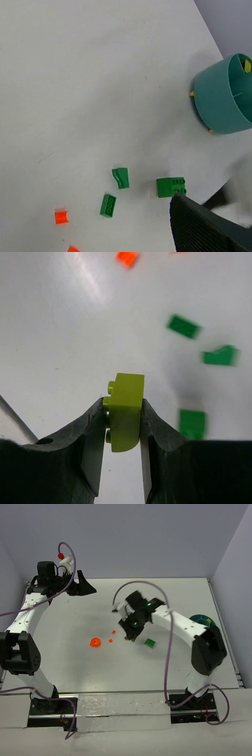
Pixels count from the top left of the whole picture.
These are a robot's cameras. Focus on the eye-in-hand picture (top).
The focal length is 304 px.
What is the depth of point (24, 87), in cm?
41.5
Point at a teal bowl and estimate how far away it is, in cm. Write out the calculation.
Pixel: (233, 93)
Edges: (216, 64), (249, 128)
Span in pixels = √((249 - 216)² + (128 - 64)²) = 72 px
Real span ≈ 13.8 cm
Distance = focal length × real span / span in pixels = 304 × 13.8 / 72 = 58.3 cm
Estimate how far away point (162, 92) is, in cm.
57.6
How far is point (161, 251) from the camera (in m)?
0.501
